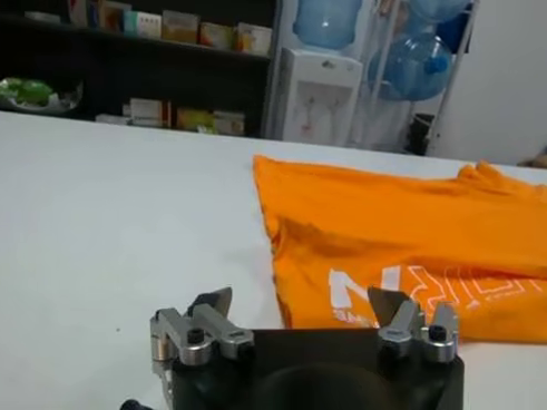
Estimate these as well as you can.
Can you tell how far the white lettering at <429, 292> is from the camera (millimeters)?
Roughly 284 millimeters.
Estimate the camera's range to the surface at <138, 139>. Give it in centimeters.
Depth: 51.1 centimeters.
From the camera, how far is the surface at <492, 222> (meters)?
Roughly 0.424 meters.
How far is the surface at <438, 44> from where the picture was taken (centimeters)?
Approximately 151.9 centimeters.
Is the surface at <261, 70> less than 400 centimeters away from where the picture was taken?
Yes.
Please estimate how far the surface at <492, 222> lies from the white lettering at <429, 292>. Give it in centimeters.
My estimate is 20.2 centimeters.
